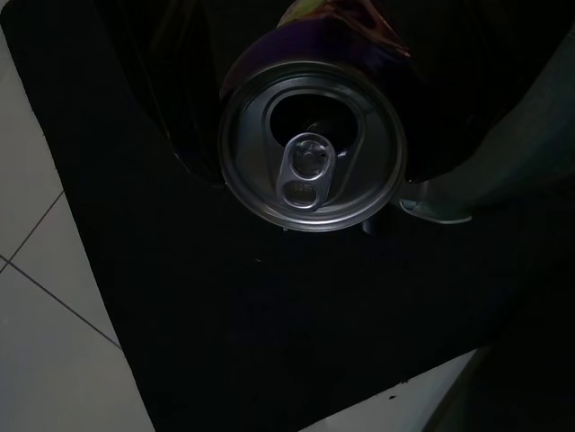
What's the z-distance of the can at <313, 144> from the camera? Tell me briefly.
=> Looking through the camera, the can at <313, 144> is about 7.8 cm away.
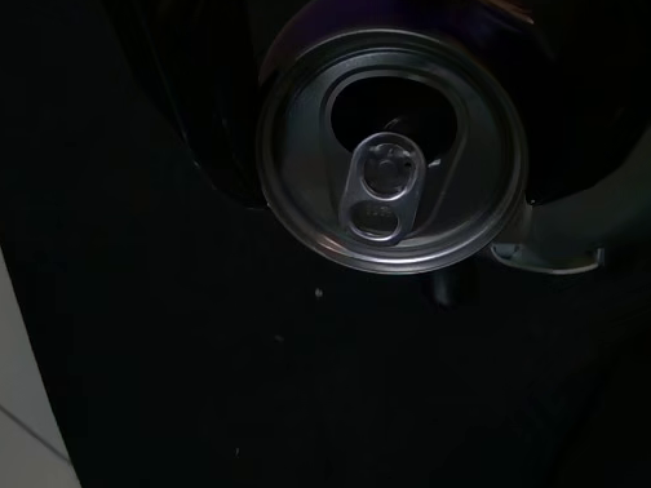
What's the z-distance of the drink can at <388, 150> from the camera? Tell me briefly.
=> Looking through the camera, the drink can at <388, 150> is about 8.2 cm away.
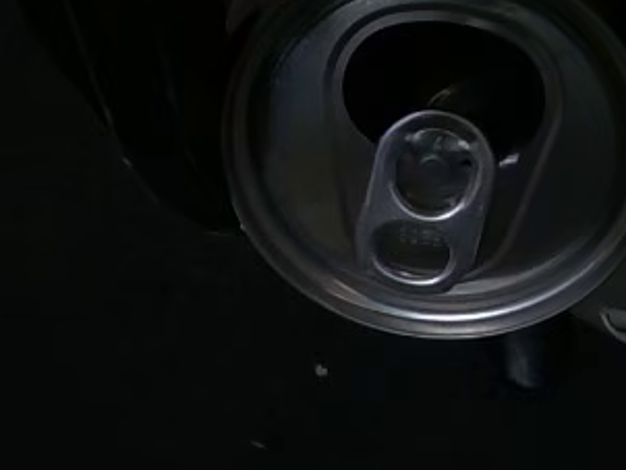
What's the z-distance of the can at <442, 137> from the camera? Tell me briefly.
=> Looking through the camera, the can at <442, 137> is about 8.0 cm away.
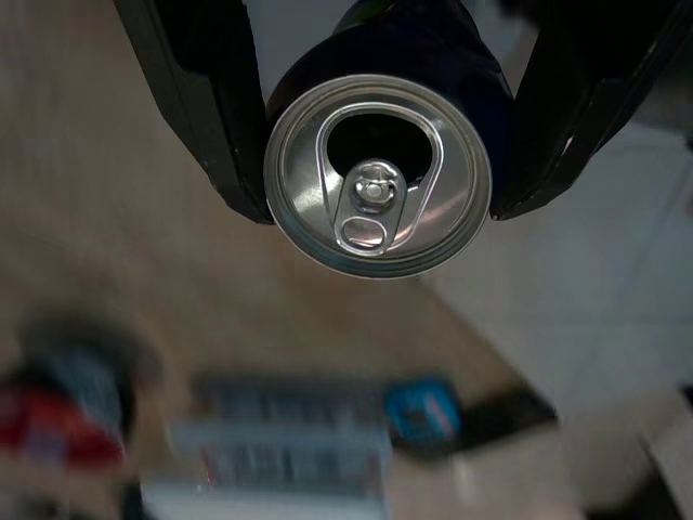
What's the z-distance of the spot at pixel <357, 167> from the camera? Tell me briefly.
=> Looking through the camera, the spot at pixel <357, 167> is about 8.2 cm away.
